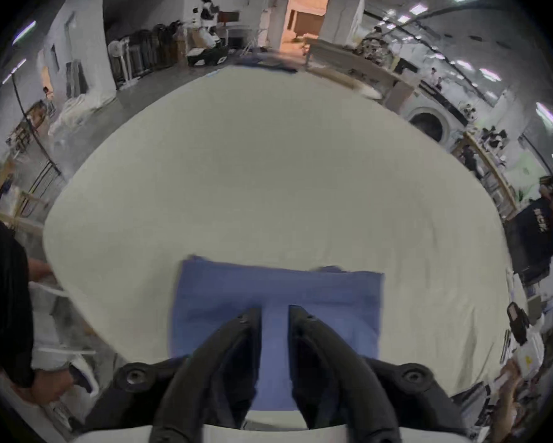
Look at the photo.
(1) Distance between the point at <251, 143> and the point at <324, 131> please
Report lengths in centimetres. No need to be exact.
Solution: 19 centimetres.
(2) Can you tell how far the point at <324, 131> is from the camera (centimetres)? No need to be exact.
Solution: 38 centimetres.
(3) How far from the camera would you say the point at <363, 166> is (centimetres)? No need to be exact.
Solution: 34 centimetres.
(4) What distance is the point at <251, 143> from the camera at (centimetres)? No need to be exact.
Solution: 31 centimetres.
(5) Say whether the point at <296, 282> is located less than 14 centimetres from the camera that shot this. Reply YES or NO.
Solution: NO.
